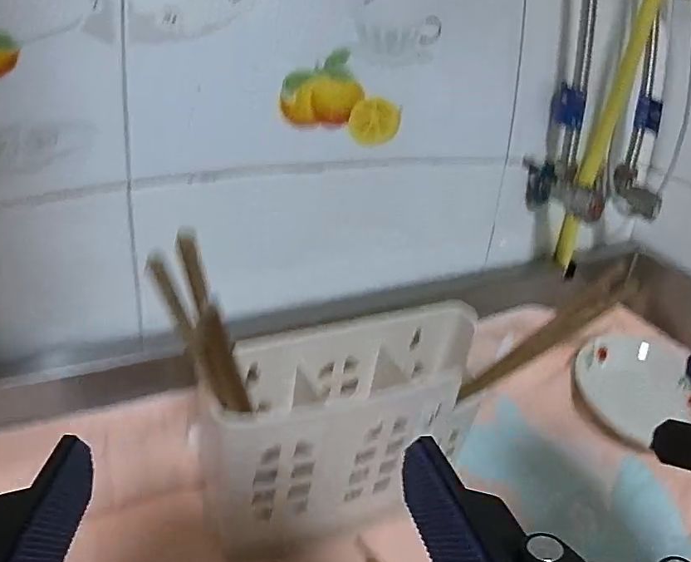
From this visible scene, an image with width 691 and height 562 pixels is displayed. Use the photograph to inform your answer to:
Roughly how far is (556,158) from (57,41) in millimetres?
433

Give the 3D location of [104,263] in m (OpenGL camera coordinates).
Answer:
(-0.152, 0.013, -0.299)

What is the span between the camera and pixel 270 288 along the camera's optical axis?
1.234 ft

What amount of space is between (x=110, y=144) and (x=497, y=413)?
0.415 metres

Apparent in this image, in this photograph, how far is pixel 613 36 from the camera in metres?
0.458

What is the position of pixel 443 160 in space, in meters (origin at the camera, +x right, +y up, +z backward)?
(0.083, 0.098, -0.411)

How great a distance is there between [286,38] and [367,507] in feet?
1.029

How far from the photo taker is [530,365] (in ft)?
1.758

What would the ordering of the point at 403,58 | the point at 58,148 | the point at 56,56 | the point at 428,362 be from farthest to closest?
1. the point at 428,362
2. the point at 403,58
3. the point at 58,148
4. the point at 56,56

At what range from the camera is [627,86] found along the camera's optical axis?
431 millimetres

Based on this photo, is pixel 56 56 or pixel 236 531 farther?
pixel 236 531

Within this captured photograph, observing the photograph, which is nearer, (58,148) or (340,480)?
(58,148)

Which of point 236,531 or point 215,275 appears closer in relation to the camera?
point 236,531

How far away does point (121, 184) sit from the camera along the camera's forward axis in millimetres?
284

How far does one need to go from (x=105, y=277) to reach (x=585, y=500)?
42.9cm

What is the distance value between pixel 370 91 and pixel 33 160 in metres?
0.228

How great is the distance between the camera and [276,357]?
30.6cm

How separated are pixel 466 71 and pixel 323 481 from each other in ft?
1.055

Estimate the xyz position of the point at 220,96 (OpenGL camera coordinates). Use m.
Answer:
(-0.073, 0.114, -0.293)

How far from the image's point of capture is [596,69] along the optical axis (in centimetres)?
46.1

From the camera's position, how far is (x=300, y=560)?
313 mm

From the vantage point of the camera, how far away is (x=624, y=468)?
42.4cm

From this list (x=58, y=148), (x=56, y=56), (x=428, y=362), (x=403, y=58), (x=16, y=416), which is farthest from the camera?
(x=428, y=362)
